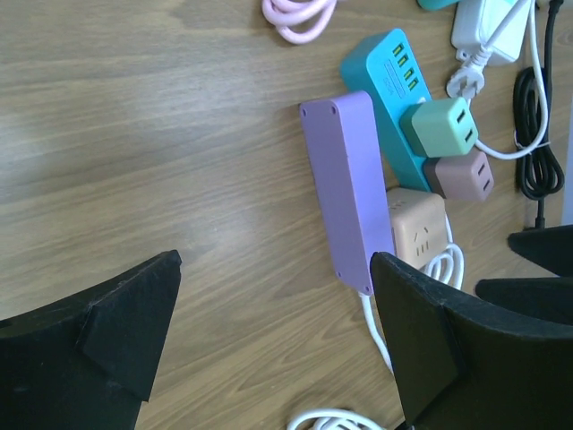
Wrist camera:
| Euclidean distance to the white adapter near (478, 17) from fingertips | 0.322 m. |
